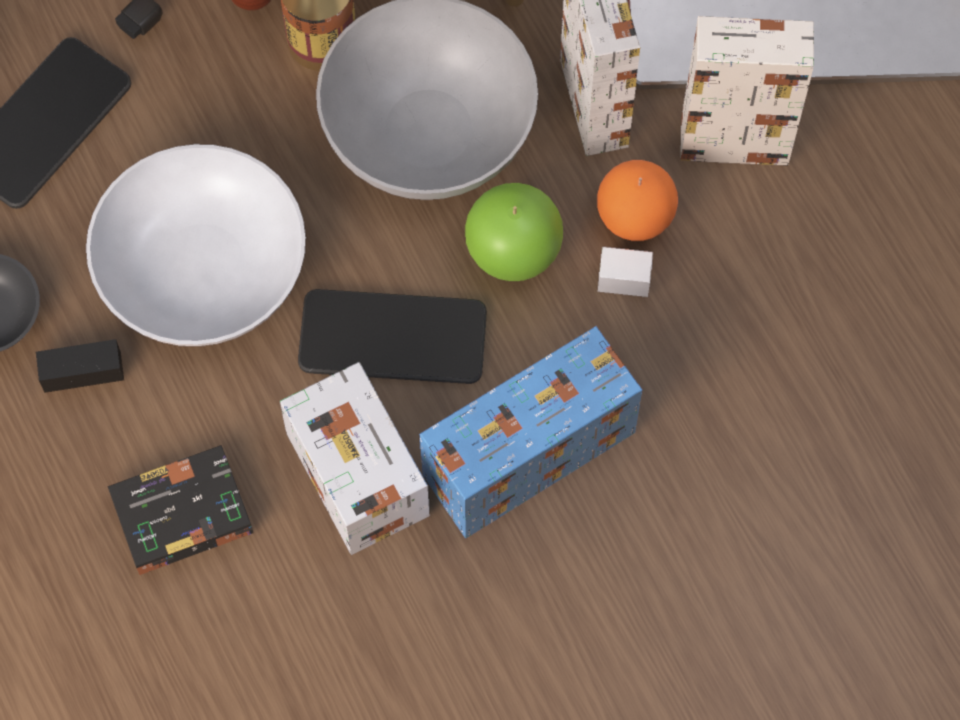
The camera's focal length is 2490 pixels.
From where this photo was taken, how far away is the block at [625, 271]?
2.04 metres

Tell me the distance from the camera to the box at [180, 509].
1.97 metres

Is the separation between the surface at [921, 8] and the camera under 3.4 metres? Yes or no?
yes

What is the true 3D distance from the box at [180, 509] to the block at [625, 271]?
0.41 metres

